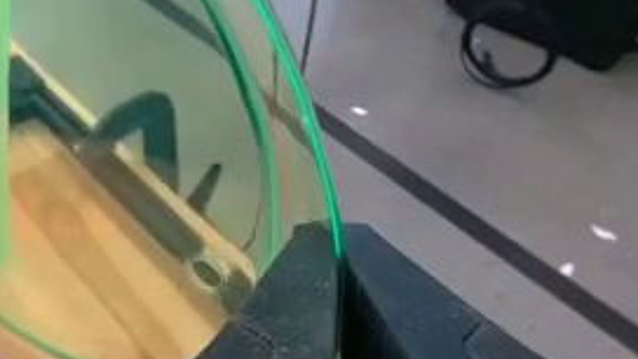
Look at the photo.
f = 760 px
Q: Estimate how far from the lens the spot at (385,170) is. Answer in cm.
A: 213 cm
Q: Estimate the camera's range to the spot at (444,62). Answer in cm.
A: 259 cm
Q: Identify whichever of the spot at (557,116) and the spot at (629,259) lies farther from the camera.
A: the spot at (557,116)
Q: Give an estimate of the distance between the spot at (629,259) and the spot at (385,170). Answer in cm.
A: 65 cm
